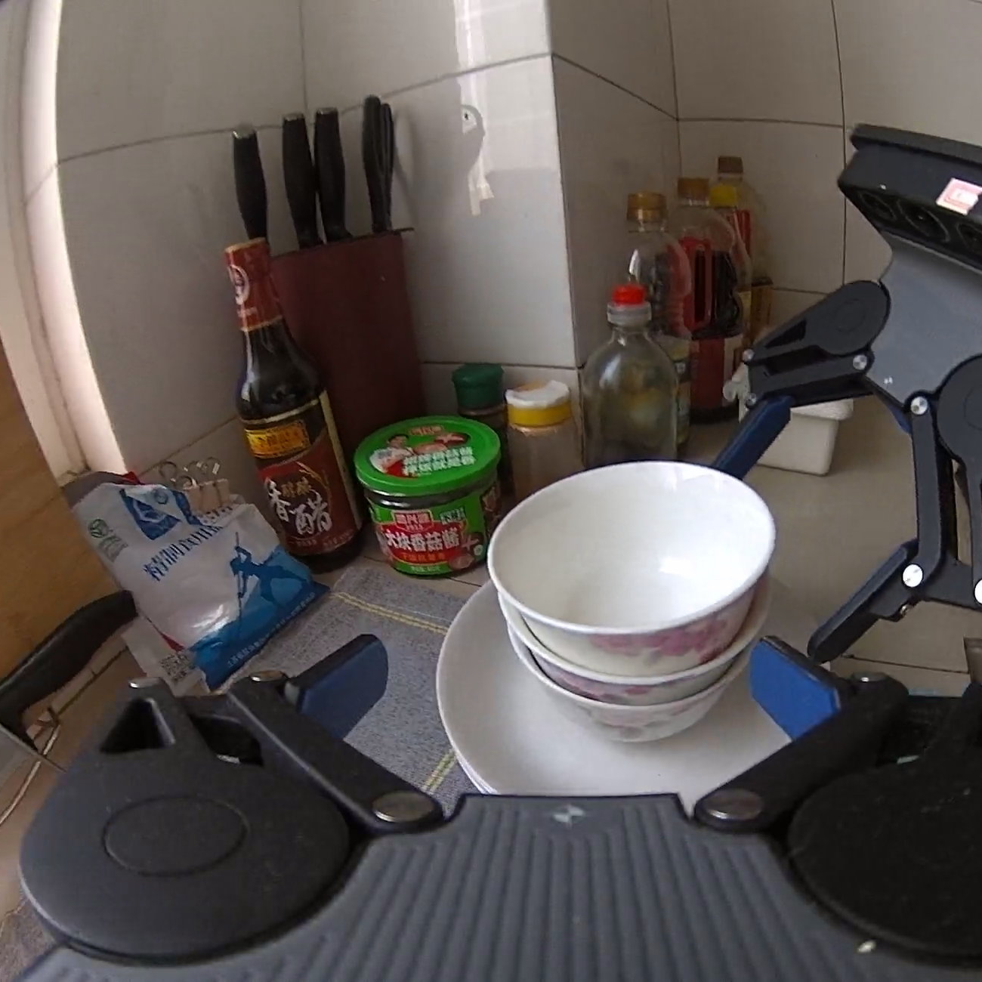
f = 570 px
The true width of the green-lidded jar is 0.090 metres.
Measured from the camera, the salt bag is 0.297 metres away.
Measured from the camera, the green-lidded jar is 0.348 metres away.
